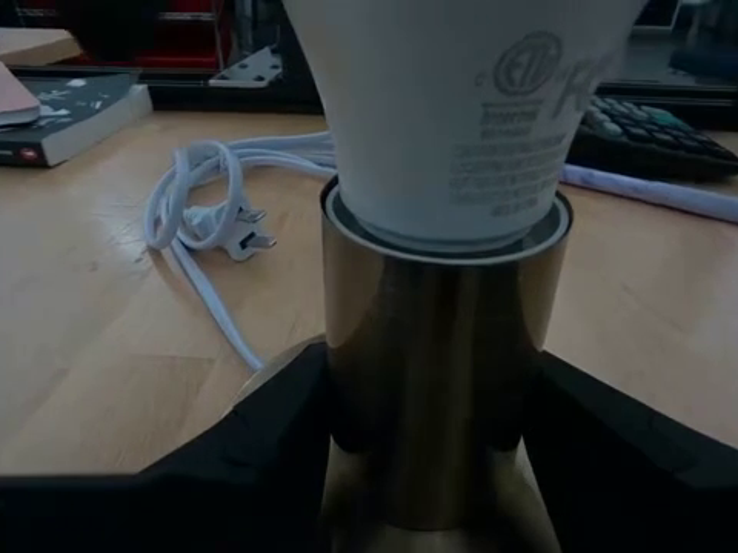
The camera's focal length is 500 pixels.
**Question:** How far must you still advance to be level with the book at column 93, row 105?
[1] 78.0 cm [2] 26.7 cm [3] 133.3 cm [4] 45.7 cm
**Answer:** [2] 26.7 cm

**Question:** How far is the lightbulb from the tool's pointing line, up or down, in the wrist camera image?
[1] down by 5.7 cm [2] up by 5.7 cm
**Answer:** [2] up by 5.7 cm

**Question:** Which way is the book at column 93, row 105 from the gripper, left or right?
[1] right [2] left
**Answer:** [2] left

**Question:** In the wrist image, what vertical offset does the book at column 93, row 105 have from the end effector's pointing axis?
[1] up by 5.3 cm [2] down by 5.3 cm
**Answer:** [1] up by 5.3 cm

